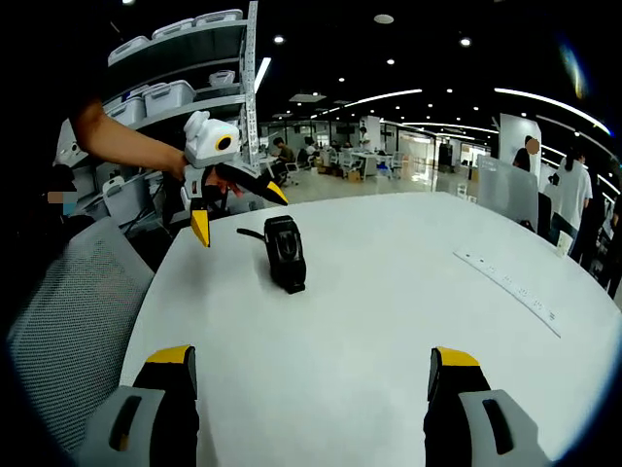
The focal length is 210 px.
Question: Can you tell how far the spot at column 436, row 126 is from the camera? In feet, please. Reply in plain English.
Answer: It's 15.2 feet away.

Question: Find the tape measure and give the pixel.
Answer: column 287, row 253

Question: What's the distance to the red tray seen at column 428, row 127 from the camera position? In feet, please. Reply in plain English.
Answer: I don't see the red tray anywhere in the frame.

